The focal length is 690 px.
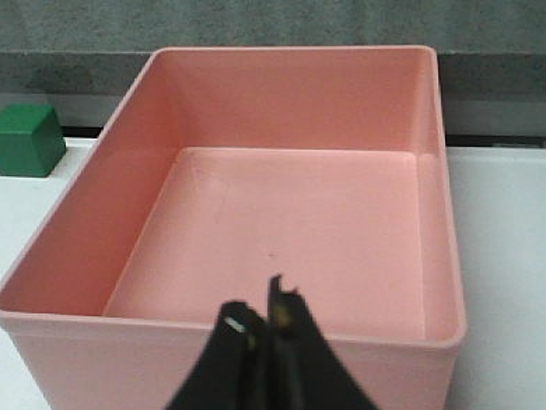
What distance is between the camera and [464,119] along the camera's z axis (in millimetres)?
623

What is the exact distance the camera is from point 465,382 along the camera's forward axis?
0.43 metres

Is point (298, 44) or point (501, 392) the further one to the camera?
point (298, 44)

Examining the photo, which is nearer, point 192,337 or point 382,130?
point 192,337

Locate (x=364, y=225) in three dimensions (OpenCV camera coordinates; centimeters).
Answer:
(7.1, 1.6, 54.2)

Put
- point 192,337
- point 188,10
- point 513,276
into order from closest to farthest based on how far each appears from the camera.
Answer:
point 192,337 → point 513,276 → point 188,10

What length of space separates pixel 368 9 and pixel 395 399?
1.387ft

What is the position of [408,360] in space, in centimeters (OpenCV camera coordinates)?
(6.2, 7.1, 32.6)

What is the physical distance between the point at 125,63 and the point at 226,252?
21.3 centimetres

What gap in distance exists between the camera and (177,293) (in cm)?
49.5

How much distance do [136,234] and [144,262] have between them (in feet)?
0.09

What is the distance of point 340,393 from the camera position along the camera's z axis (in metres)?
0.09

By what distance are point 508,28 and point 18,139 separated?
1.445 feet

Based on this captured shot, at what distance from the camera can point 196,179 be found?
1.980 ft

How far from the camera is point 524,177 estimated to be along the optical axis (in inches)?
23.06

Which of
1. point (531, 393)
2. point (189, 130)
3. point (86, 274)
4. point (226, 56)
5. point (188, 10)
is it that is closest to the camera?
point (531, 393)

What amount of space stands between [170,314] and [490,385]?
21.0cm

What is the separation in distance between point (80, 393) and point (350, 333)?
0.570 feet

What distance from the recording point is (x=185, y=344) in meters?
0.34

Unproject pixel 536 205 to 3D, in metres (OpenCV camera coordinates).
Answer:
(0.208, -0.001, 0.555)

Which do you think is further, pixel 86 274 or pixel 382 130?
pixel 382 130

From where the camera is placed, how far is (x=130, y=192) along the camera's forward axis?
20.79 inches

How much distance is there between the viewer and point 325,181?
0.59m
